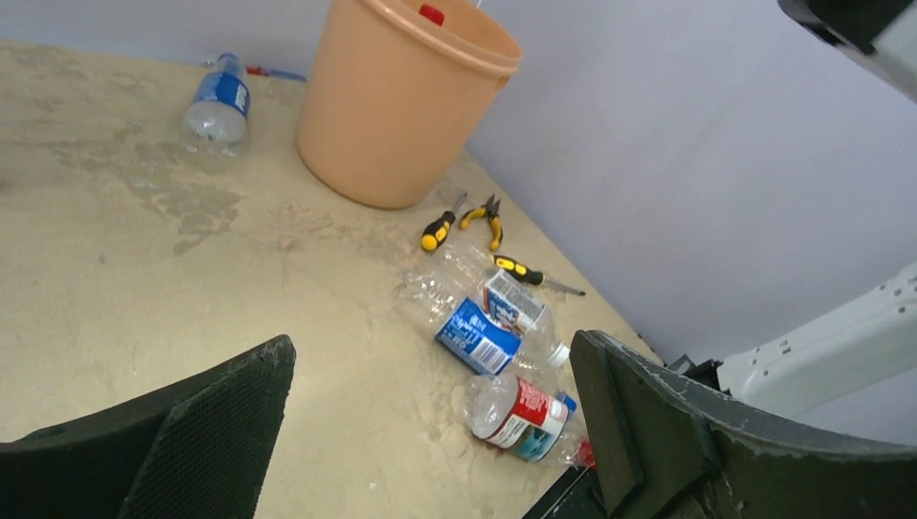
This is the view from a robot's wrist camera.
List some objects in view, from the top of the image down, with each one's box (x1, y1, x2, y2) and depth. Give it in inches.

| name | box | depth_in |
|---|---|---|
| orange plastic bucket | [297, 0, 521, 209] | 20.3 |
| clear plastic bottle | [183, 53, 251, 155] | 20.6 |
| yellow black screwdriver | [421, 192, 467, 253] | 24.1 |
| yellow black pliers | [460, 195, 504, 251] | 29.9 |
| yellow black screwdriver | [492, 255, 586, 296] | 26.0 |
| clear plastic bottle | [398, 270, 569, 394] | 19.5 |
| clear plastic bottle | [465, 374, 594, 467] | 16.7 |

